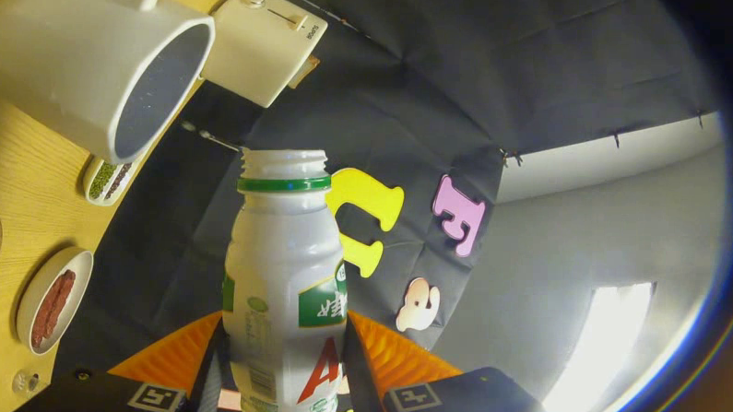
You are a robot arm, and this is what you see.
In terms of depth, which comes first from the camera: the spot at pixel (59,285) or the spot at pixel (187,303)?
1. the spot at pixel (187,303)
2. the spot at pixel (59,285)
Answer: 2
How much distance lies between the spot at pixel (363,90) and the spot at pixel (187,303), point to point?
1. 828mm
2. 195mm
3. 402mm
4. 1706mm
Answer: 1
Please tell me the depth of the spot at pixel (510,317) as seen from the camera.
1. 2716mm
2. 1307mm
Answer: 2
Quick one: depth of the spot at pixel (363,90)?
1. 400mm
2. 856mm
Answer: 2
